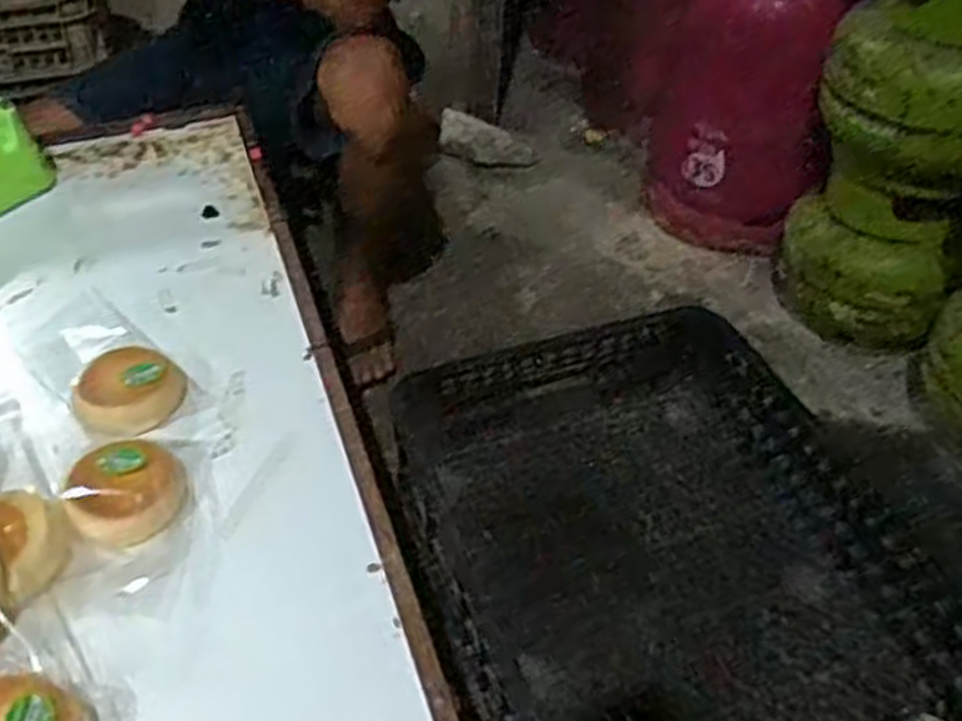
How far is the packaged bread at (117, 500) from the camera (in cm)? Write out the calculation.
Endpoints: (62, 496), (188, 496)
Actual size: about 10.0 cm
Size in pixels = 188 - 62 = 126 px
Focal length: about 970 px
Distance = focal length * actual size / size in pixels = 970 * 10.0 / 126 = 77.0 cm
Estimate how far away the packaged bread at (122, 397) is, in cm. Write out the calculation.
Endpoints: (71, 390), (187, 390)
Actual size: about 10.3 cm
Size in pixels = 187 - 71 = 116 px
Distance = focal length * actual size / size in pixels = 970 * 10.3 / 116 = 86.1 cm
